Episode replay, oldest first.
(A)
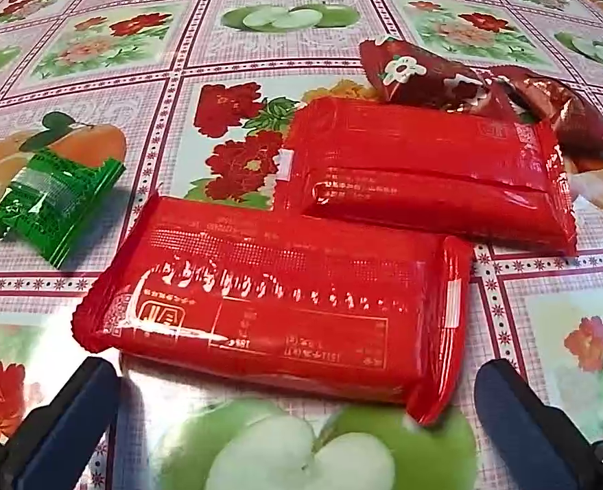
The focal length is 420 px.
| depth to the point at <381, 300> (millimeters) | 109 |
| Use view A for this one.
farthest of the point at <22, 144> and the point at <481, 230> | point at <22, 144> |
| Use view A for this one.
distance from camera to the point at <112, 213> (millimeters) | 145 |
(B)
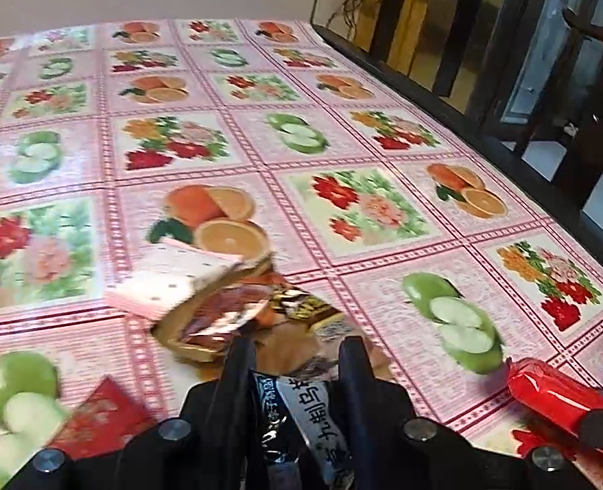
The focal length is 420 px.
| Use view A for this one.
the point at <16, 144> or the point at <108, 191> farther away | point at <16, 144> |
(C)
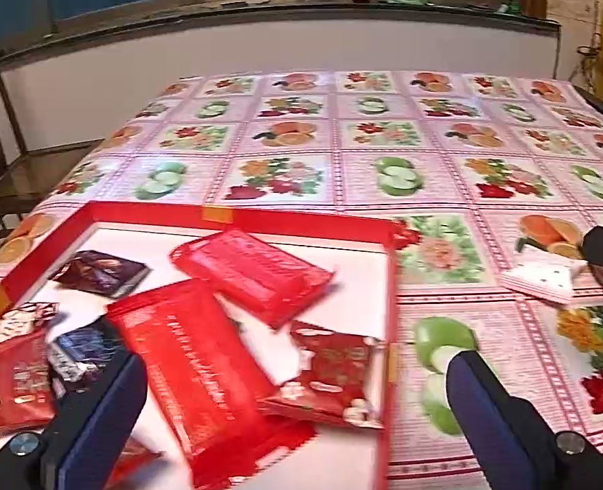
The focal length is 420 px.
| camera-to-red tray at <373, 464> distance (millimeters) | 169 |
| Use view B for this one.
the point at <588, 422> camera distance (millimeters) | 149 |
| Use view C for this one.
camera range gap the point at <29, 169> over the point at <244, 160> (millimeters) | 756 |
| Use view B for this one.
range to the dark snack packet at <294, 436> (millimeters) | 97 |
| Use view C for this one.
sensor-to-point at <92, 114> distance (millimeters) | 1452 |
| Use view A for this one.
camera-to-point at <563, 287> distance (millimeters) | 126 |
